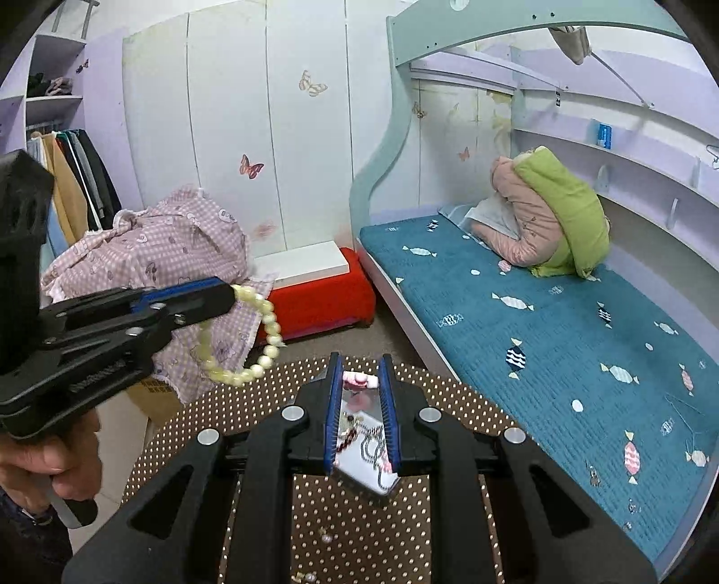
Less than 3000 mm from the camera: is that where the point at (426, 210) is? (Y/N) Y
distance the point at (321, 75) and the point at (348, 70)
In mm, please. 137
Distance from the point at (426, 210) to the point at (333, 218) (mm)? 567
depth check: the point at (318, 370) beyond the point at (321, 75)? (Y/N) N
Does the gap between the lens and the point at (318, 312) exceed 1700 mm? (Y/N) N
